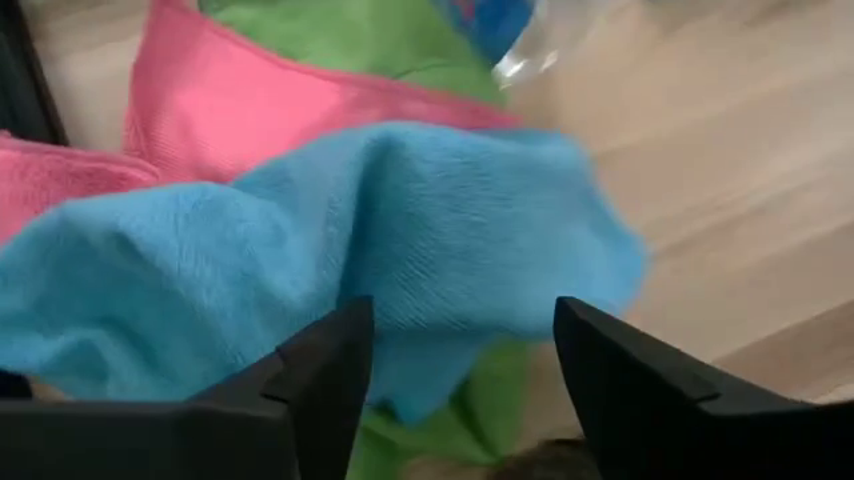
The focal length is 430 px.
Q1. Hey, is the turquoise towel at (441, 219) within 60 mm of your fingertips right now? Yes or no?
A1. Yes.

